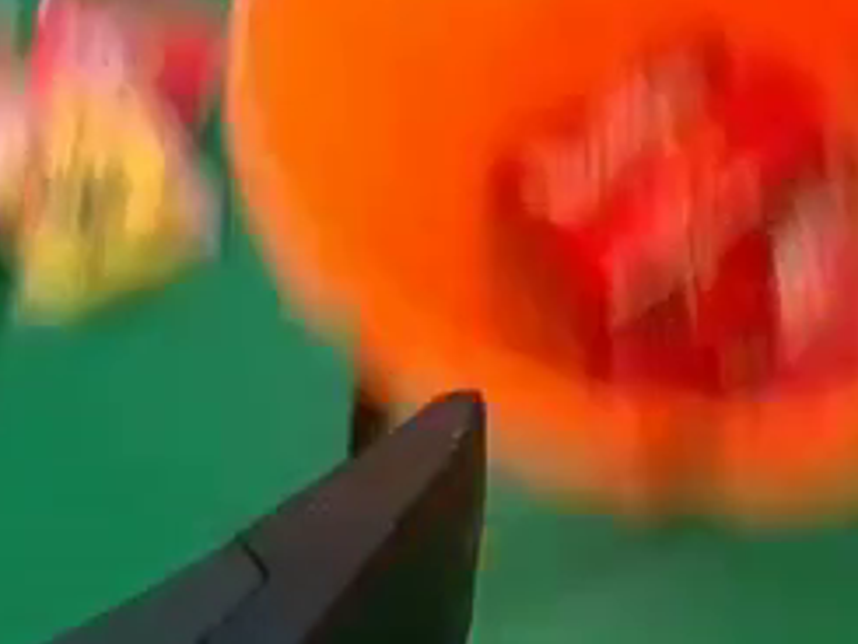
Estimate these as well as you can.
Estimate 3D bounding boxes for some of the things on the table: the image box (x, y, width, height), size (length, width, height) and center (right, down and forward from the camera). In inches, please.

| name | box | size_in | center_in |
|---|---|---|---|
| yellow candy wrapper | [18, 80, 199, 242] | [2.7, 2.2, 1.0] | [-3.7, -1.4, 14.3] |

